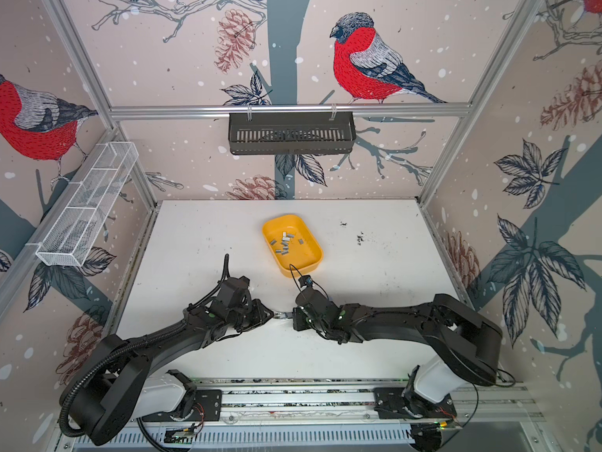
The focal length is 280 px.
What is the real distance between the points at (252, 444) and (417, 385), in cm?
41.8
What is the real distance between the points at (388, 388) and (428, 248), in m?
0.547
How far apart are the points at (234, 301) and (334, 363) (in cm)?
36.5
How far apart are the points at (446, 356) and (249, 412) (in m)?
0.525
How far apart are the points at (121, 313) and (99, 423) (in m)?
0.581
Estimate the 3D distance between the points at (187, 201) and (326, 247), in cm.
63.5
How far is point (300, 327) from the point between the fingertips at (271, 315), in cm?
10.6
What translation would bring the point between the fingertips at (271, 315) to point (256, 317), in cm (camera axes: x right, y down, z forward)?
-3.8, -2.4, -9.7
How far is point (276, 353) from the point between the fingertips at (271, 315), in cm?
11.2
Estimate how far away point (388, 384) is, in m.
0.815
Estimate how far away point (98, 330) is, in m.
0.915
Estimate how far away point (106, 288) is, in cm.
96.3
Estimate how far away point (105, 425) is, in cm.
40.5
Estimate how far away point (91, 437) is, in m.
0.405
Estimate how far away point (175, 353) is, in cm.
53.7
